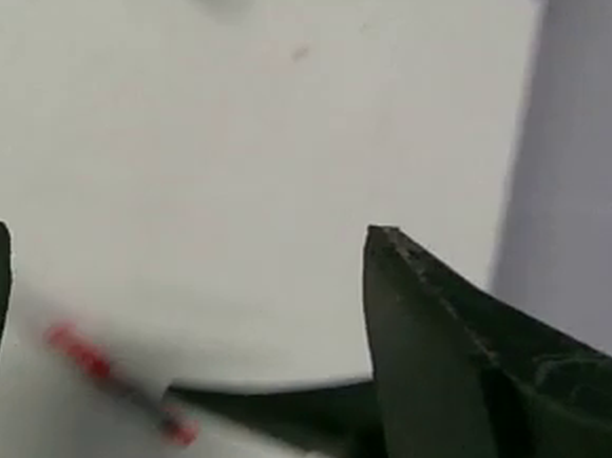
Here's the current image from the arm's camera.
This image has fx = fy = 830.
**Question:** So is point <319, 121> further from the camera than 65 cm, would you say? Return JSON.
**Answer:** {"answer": false}

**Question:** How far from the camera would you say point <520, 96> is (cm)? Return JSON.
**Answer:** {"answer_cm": 73.5}

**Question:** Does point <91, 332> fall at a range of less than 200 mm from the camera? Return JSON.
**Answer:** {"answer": false}

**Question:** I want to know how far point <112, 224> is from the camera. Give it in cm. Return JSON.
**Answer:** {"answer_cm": 31.8}

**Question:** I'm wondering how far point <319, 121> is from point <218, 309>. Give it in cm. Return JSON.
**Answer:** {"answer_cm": 11.9}

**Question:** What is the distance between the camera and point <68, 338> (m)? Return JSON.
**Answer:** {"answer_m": 0.306}

